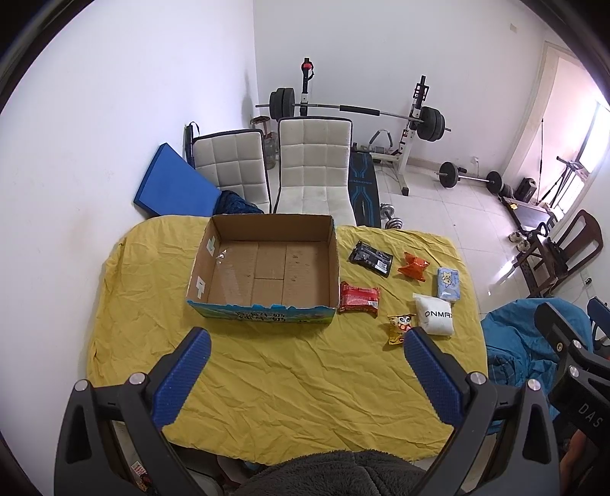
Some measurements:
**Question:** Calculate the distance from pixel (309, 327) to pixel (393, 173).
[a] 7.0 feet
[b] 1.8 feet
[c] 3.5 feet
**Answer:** a

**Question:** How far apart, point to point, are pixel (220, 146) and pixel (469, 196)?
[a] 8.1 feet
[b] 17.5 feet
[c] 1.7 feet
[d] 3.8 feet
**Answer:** a

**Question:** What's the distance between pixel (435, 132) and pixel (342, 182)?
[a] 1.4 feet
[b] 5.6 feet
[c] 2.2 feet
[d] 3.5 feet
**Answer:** d

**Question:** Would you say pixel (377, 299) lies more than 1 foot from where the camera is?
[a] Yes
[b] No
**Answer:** a

